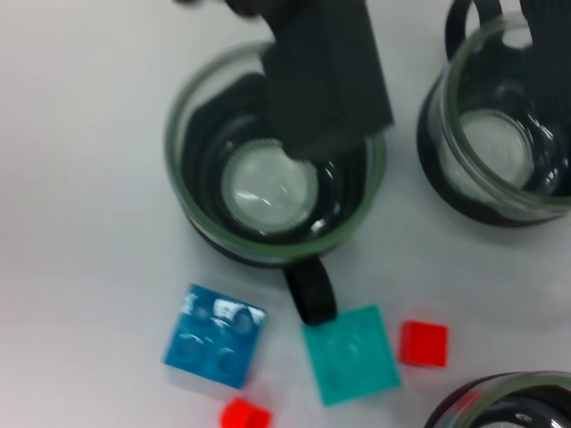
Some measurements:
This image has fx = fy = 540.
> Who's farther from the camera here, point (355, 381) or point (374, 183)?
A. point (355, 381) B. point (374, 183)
A.
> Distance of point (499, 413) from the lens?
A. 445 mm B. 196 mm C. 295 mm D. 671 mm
B.
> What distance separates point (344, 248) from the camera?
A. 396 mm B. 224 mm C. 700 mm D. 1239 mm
B.
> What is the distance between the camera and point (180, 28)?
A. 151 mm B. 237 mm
B.
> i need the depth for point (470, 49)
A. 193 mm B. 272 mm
A.
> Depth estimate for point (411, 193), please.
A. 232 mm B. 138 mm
A.
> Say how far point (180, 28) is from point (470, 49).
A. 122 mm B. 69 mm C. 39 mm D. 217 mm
A.
